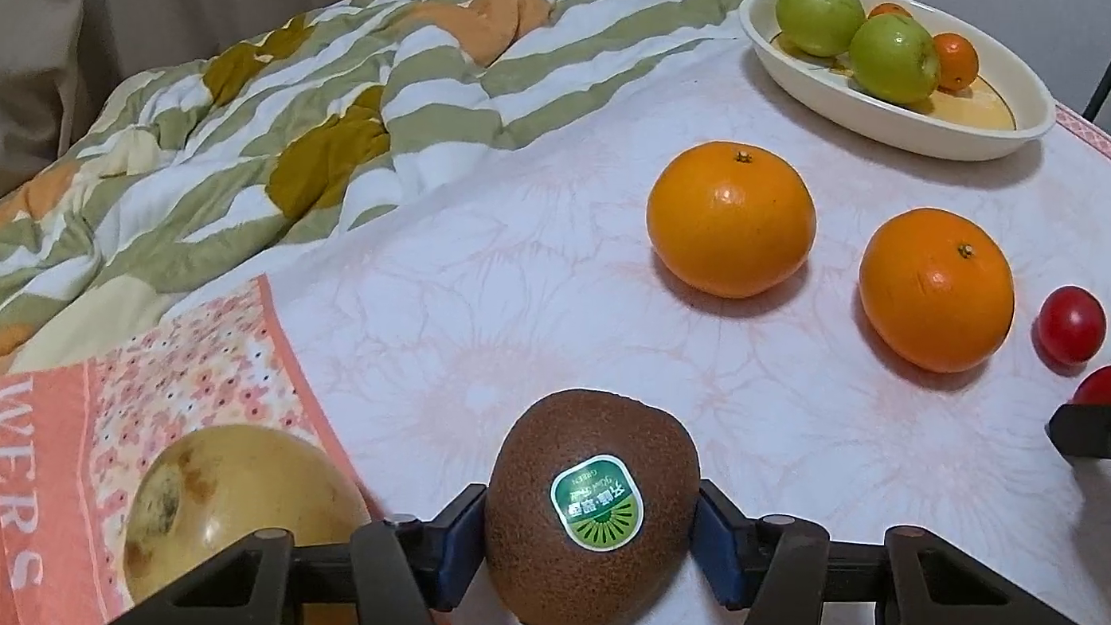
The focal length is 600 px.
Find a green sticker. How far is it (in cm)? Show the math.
Pixel: (592, 516)
Opposite edges: (578, 463), (620, 547)
Size in pixels = √((620 - 578)² + (547 - 463)²) = 94 px
Real size ≈ 2.1 cm
Depth = focal length × real size / size in pixels = 600 × 2.1 / 94 = 13.4 cm
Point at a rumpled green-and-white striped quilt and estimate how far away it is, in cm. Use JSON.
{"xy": [273, 126], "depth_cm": 66.2}
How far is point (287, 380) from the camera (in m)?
0.20
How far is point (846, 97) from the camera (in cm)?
24.3
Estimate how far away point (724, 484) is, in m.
0.17
